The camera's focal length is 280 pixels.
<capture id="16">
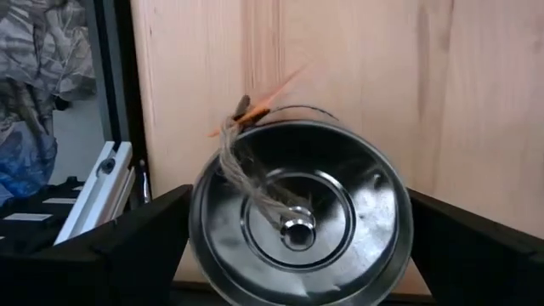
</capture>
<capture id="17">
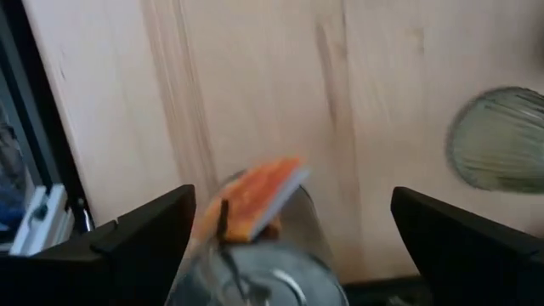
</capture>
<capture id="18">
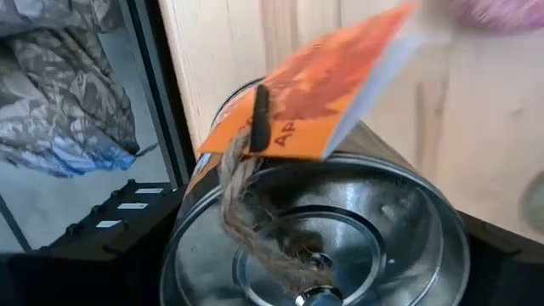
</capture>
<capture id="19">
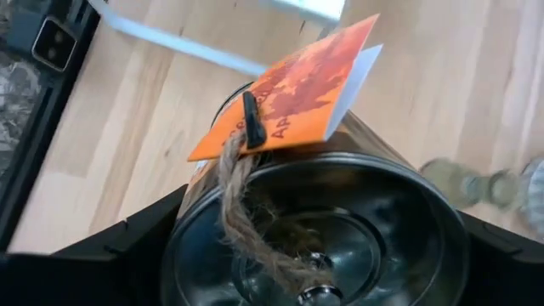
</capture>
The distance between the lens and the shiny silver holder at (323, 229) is 7.5 cm.
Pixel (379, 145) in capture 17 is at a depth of 18.0 cm.
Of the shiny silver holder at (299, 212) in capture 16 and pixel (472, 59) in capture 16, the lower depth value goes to the shiny silver holder at (299, 212) in capture 16.
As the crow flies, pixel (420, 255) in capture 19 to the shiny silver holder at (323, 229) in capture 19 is 3.0 cm.
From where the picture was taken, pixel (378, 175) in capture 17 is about 18.5 cm away.
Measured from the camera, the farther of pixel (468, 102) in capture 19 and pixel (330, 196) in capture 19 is pixel (468, 102) in capture 19.
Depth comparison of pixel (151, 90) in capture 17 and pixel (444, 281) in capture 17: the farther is pixel (151, 90) in capture 17.
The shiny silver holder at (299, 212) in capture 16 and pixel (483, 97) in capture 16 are 14.3 cm apart.
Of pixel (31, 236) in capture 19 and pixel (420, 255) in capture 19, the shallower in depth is pixel (420, 255) in capture 19.
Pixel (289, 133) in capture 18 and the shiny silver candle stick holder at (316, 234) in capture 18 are 3.0 cm apart.
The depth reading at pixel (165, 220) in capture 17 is 8.1 cm.
